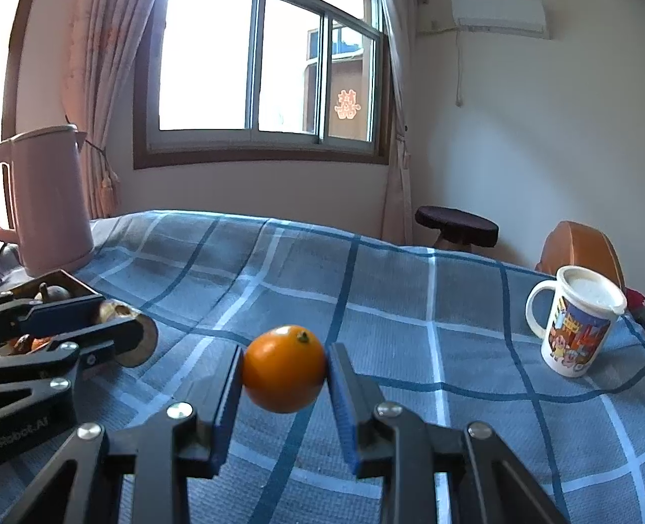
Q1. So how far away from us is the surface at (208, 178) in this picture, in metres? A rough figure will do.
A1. 1.27 metres

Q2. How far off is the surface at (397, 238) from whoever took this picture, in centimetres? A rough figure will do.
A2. 248 centimetres

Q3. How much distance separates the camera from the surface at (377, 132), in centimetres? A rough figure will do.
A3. 221 centimetres

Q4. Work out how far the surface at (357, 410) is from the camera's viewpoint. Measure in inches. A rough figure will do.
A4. 3 inches

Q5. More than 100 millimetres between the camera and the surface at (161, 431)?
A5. no

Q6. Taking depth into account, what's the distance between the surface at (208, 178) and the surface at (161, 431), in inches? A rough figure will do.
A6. 54 inches

